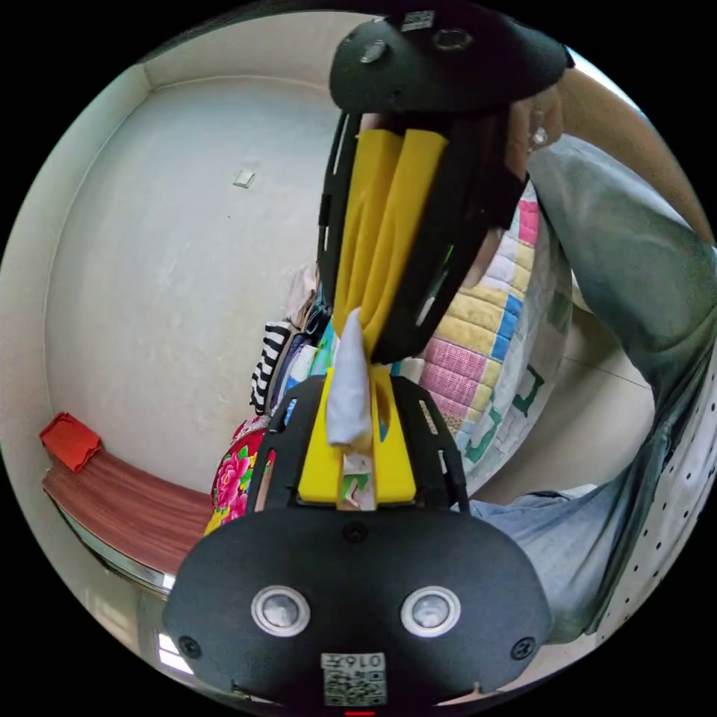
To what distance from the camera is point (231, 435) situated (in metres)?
1.279

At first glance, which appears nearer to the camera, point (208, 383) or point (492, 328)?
point (492, 328)

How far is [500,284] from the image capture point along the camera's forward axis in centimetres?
24.8

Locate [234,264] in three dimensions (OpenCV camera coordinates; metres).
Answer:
(-0.741, -0.590, 1.017)

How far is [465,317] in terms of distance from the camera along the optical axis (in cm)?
27.0

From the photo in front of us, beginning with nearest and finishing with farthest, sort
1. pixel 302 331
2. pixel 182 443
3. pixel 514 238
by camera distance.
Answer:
pixel 514 238, pixel 302 331, pixel 182 443

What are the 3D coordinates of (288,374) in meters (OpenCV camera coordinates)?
(-0.347, 0.041, 0.965)

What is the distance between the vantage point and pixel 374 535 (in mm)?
45

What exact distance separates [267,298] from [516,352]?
1242mm

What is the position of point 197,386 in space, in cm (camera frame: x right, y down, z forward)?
(-106.5, 13.3, 111.9)

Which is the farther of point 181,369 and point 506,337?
point 181,369

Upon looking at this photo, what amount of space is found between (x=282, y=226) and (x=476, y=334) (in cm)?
127.5

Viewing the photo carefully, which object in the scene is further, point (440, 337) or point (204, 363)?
point (204, 363)

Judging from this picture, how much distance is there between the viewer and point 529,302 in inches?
10.47

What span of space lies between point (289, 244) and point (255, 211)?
0.310 metres

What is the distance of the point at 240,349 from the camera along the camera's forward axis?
1169 mm

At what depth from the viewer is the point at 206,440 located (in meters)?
1.221

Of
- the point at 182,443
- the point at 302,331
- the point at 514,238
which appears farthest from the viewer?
the point at 182,443

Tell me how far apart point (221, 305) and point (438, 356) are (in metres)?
1.261

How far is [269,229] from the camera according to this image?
40.35 inches

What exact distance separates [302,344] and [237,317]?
51.9 centimetres

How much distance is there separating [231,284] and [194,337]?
1.309 feet

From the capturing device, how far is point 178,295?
3.042 ft
